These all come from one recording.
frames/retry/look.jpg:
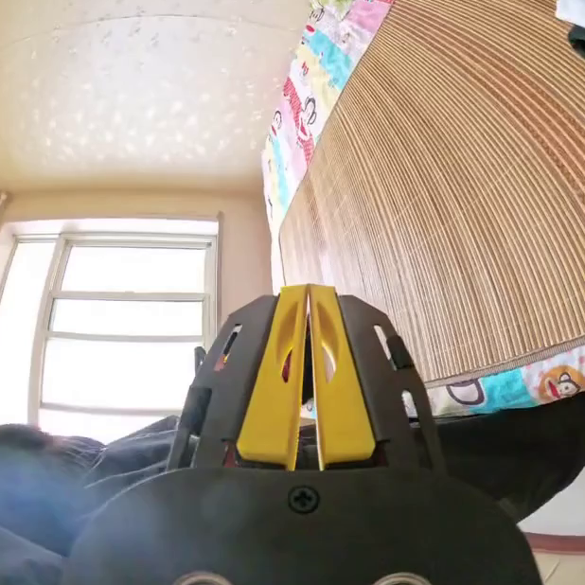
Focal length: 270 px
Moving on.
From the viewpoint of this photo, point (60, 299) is 174 centimeters away.
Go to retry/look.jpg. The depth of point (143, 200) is 198 centimeters.
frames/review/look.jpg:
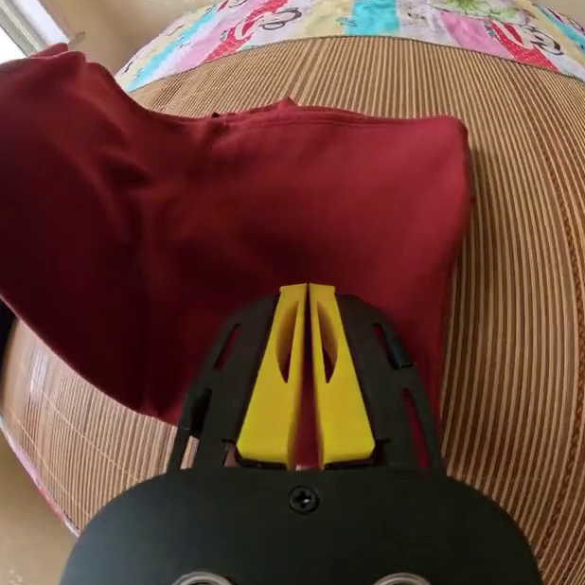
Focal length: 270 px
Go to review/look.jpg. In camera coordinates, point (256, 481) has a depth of 5 centimeters.
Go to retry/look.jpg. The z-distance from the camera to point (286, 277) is 131 centimeters.
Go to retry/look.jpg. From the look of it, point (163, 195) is 204 centimeters from the camera.
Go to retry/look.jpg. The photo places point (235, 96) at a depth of 141 centimeters.
